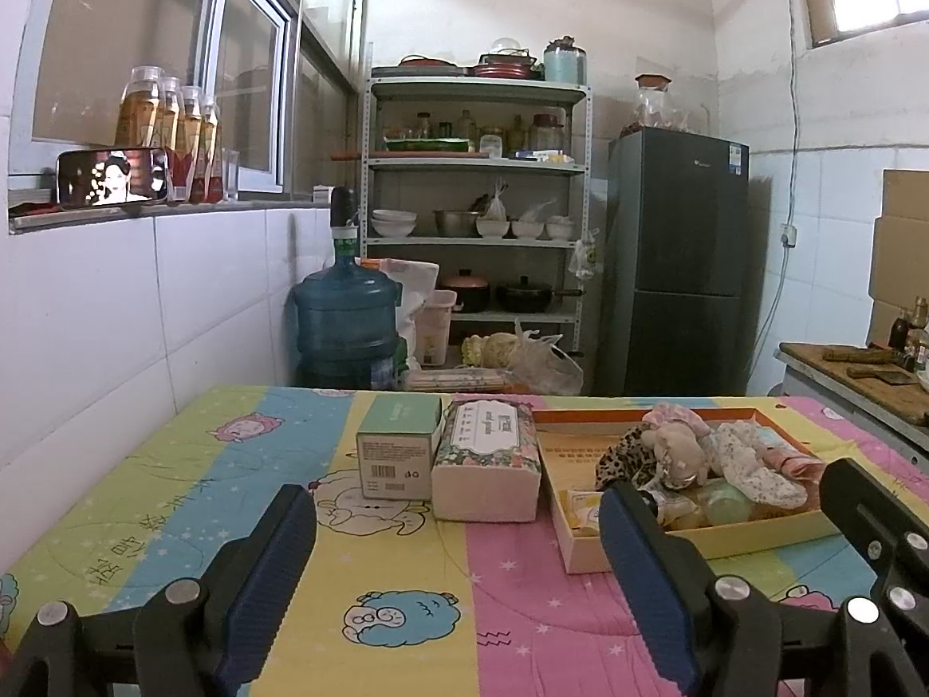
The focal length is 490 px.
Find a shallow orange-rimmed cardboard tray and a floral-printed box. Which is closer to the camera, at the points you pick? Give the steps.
Shallow orange-rimmed cardboard tray: pixel (574, 439), depth ≈ 52.4 cm
Floral-printed box: pixel (486, 478), depth ≈ 36.9 cm
Depths: 36.9 < 52.4
Closer: floral-printed box
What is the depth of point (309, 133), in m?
1.676
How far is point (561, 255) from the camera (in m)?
2.362
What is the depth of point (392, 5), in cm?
206.7
